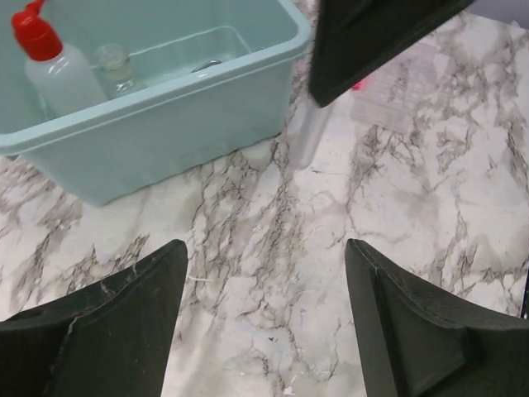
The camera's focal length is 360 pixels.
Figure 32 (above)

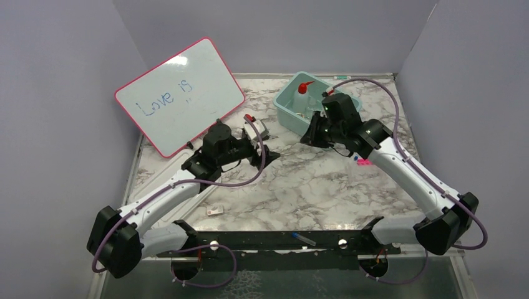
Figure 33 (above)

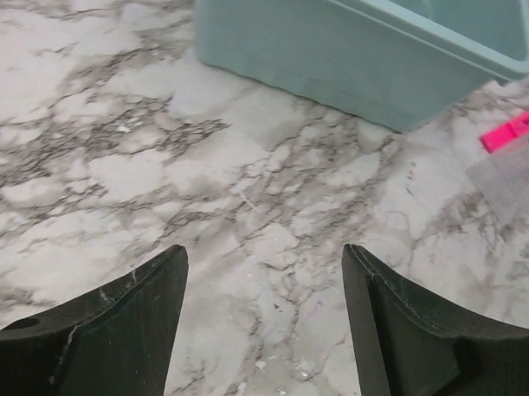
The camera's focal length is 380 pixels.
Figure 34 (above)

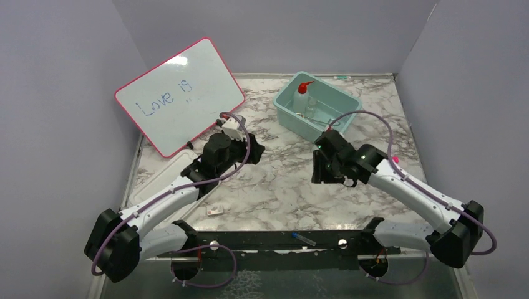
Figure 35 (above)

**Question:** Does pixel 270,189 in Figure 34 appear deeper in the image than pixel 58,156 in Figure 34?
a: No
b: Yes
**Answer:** b: Yes

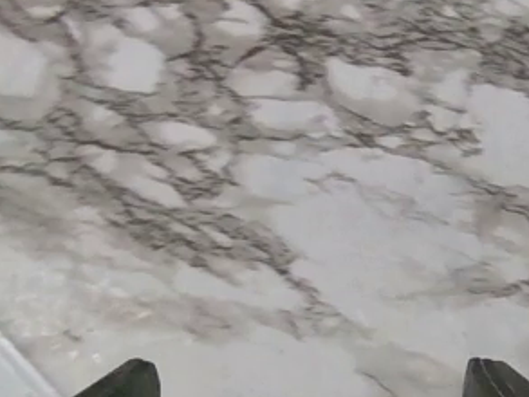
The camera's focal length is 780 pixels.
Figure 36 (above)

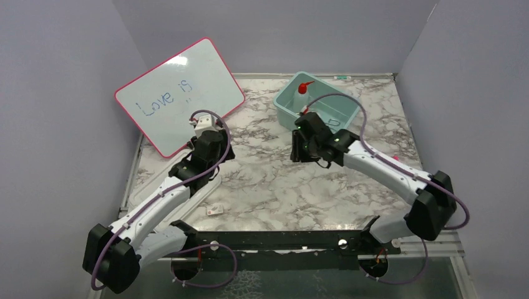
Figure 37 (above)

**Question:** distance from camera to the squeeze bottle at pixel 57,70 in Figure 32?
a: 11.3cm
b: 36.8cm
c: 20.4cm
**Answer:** b: 36.8cm

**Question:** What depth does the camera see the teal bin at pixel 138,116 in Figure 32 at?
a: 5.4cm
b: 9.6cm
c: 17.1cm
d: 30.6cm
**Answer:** d: 30.6cm

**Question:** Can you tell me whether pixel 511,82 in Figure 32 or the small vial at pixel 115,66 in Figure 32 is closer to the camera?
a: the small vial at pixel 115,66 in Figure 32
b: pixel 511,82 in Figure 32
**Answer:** a: the small vial at pixel 115,66 in Figure 32

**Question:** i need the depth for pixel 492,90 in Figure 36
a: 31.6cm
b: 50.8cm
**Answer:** a: 31.6cm

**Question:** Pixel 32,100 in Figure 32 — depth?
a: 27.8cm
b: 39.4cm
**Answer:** b: 39.4cm

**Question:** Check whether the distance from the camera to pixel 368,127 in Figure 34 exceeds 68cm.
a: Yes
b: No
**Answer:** b: No

